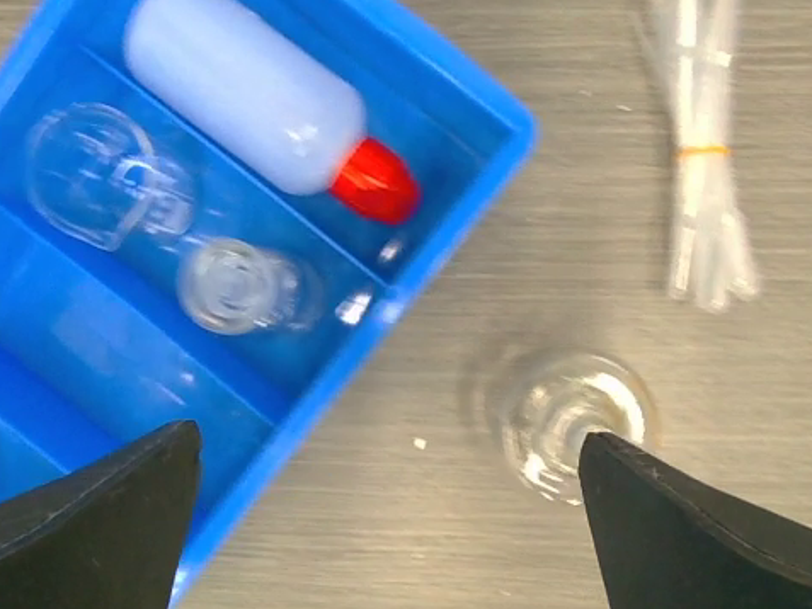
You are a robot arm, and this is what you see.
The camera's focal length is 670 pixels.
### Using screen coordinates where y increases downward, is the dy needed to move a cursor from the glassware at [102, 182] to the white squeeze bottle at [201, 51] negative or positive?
negative

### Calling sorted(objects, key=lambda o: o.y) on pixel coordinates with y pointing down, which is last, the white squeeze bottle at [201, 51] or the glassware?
the glassware

